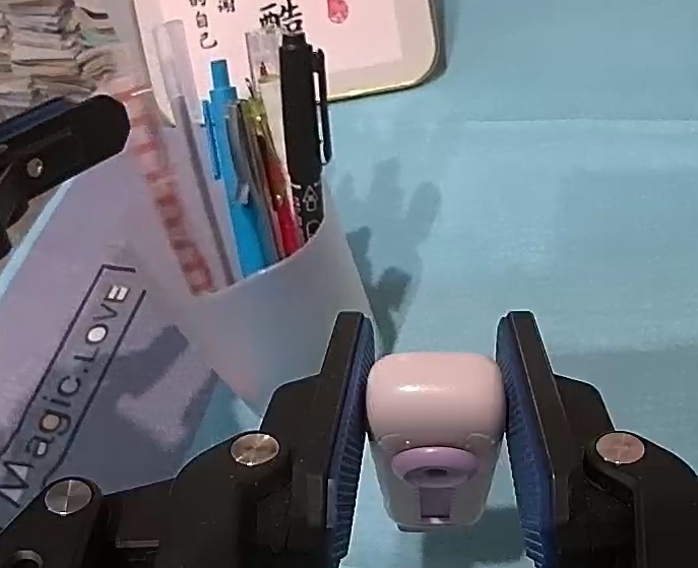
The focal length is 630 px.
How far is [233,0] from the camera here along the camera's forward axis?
0.358 m

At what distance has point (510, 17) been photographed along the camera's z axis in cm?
39.9

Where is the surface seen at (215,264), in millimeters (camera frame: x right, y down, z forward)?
(-50, -6, 232)

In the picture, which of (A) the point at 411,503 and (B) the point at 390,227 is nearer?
(A) the point at 411,503

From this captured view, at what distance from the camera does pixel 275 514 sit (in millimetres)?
79

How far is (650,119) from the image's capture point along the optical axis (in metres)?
0.310

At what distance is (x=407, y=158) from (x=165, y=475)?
20.7 cm

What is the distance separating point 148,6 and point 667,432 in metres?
0.377

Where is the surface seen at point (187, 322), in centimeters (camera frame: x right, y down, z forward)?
(-5.3, 1.4, 20.0)

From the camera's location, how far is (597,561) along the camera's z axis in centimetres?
7.0

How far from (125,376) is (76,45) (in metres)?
0.989

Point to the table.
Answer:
(592, 135)

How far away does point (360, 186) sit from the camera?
334 mm

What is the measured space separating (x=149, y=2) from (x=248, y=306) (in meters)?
0.272

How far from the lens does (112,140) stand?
17.2 cm

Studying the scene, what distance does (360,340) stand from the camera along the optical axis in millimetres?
116

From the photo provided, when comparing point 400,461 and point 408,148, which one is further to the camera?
point 408,148

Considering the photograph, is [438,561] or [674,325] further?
[674,325]
